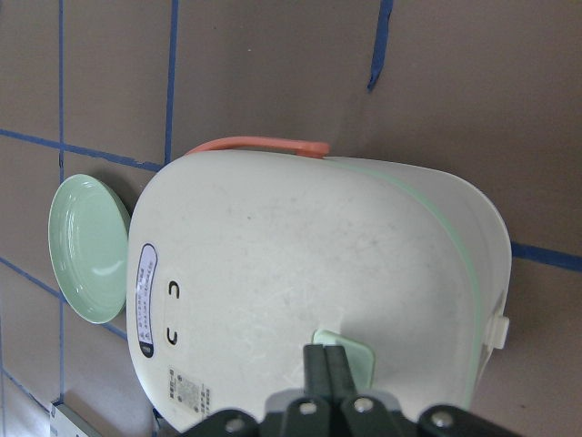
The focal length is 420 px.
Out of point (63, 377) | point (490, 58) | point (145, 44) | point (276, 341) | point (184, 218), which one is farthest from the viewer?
point (63, 377)

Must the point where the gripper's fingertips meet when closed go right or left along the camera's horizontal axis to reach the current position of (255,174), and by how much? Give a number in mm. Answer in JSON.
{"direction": "left", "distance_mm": 28}

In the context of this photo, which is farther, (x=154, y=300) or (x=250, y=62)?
(x=250, y=62)

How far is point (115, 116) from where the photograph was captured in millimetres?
528

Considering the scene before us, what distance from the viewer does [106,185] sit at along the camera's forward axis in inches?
20.65

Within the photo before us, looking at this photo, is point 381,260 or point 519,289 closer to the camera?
point 381,260

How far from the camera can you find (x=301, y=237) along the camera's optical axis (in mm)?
162

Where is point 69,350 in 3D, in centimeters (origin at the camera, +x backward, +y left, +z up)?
(-67.0, 36.3, -21.6)

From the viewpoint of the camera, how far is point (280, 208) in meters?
0.17

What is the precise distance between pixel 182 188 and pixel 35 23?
596mm

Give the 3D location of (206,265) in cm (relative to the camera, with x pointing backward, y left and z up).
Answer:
(-19.0, 4.0, -2.2)

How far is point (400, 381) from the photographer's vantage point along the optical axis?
150mm

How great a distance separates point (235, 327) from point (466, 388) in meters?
0.10

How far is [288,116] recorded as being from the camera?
38.0 centimetres

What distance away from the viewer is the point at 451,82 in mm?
298

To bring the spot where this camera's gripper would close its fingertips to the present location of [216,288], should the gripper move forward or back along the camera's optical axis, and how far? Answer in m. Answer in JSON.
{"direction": "forward", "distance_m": 0.028}

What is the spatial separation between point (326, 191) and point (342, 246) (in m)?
0.02

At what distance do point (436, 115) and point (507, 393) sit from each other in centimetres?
20.6

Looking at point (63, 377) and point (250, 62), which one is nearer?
point (250, 62)

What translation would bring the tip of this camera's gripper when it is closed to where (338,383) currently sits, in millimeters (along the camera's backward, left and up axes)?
(35, -2, 10)

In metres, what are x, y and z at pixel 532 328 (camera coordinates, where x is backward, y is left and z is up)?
(-0.286, -0.161, -0.077)

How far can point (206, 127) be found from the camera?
17.31 inches

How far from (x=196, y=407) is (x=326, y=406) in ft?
0.39

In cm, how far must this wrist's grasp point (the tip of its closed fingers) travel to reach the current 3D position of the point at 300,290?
3.2

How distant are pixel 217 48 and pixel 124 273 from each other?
0.31m

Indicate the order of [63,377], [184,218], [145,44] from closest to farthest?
[184,218]
[145,44]
[63,377]

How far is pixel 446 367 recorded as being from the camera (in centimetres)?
14.9
